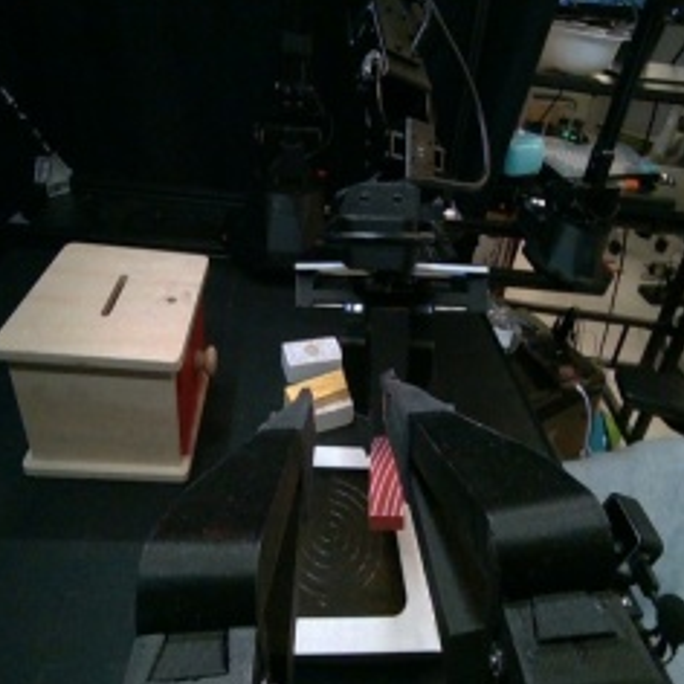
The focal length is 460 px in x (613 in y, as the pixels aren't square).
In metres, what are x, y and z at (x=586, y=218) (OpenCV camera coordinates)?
(0.408, -0.154, 0.749)

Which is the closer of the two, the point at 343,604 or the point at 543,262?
the point at 343,604

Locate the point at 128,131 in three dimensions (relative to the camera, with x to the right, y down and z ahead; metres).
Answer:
(-0.377, -0.279, 0.795)

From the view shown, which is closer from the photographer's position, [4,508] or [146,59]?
[4,508]

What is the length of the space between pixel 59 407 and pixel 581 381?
0.853 meters

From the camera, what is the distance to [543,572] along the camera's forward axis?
0.072 meters

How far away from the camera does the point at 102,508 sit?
1.274 ft

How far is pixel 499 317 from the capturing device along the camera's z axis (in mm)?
948

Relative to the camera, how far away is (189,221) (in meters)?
0.767

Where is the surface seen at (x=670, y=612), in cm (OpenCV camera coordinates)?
(25.7, 15.9, 35.4)

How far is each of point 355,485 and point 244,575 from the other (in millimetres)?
337

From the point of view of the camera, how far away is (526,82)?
32.57 inches

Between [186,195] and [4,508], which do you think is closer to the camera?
[4,508]

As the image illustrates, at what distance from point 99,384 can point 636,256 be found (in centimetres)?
305.9

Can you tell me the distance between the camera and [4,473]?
398 millimetres

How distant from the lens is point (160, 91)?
771mm

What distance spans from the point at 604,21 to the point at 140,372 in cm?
107.2

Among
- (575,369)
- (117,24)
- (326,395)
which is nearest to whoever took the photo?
(326,395)

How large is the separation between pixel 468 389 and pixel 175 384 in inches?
13.85

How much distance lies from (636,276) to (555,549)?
3.023 metres

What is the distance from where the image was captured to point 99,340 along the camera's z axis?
368 mm

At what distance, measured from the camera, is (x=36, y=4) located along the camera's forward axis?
70.2cm

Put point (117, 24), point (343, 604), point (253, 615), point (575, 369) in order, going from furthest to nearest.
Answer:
point (575, 369) → point (117, 24) → point (343, 604) → point (253, 615)
